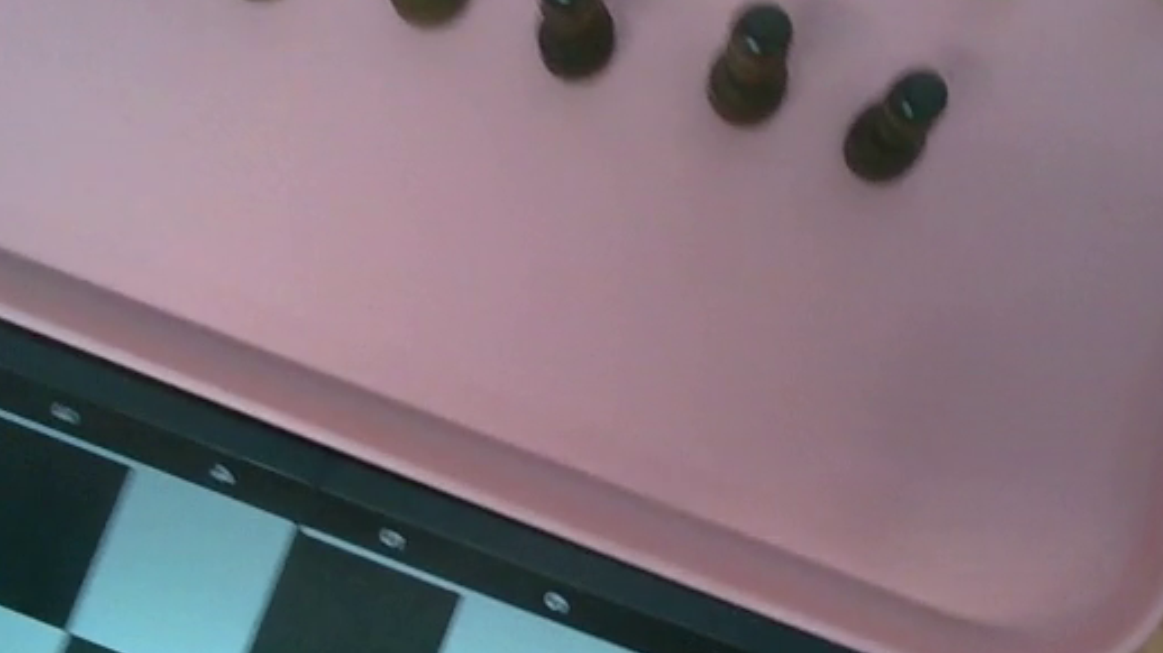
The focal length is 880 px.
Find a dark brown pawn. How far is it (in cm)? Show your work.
Position in the image: (748, 84)
Endpoints: (714, 61), (786, 67)
Apparent size = √((786 - 714)² + (67 - 61)²) = 72 px
Actual size ≈ 1.4 cm
Depth = focal length × actual size / apparent size = 880 × 1.4 / 72 = 17.1 cm
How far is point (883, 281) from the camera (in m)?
0.174
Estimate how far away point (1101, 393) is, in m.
0.173
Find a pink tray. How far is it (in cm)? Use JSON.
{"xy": [917, 420], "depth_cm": 17.3}
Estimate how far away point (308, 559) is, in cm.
15.8
